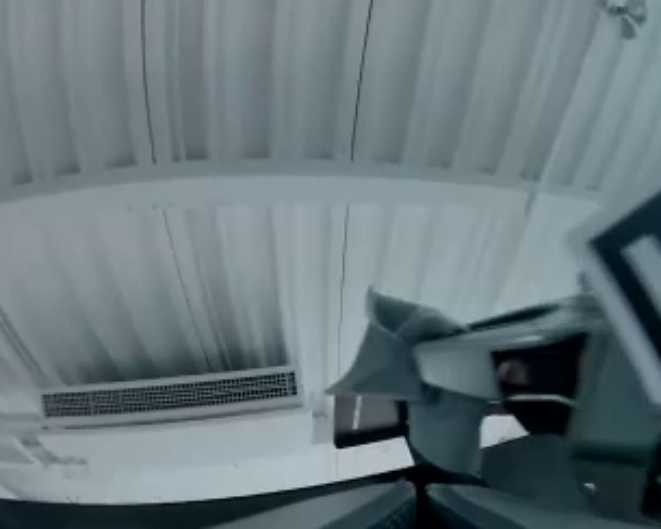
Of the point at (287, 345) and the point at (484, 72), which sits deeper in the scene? point at (287, 345)
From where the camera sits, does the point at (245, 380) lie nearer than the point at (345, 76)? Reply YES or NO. NO.
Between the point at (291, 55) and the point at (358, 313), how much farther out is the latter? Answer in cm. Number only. 87
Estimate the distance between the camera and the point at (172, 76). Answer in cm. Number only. 130
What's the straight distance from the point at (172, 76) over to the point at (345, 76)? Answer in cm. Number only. 71
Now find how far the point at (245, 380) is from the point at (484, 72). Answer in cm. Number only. 209
